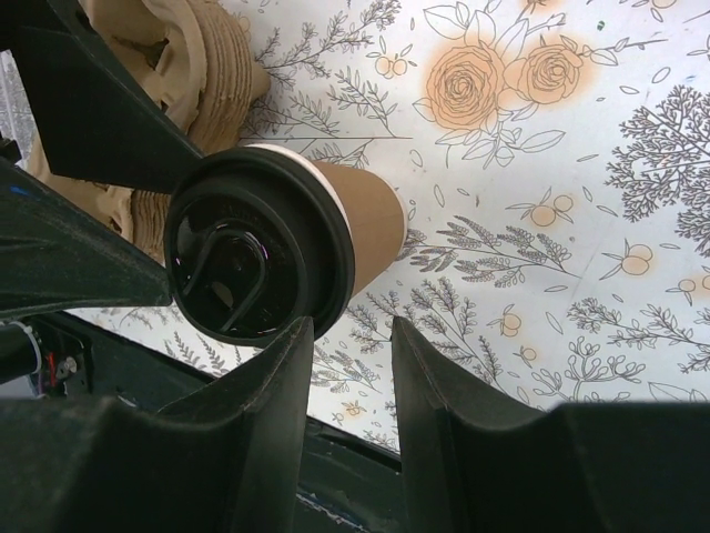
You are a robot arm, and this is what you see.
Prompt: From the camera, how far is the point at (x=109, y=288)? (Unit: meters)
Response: Its depth is about 0.135 m.

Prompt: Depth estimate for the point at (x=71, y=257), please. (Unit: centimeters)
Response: Its depth is about 12.6 cm.

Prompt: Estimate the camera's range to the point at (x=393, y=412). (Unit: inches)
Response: I'd estimate 11.6 in.

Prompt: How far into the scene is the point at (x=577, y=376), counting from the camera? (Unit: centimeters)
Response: Somewhere near 23.0 cm.

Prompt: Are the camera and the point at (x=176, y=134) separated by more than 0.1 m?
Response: Yes.

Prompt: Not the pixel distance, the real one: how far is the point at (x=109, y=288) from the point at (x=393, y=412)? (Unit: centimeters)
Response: Around 21.0 cm.

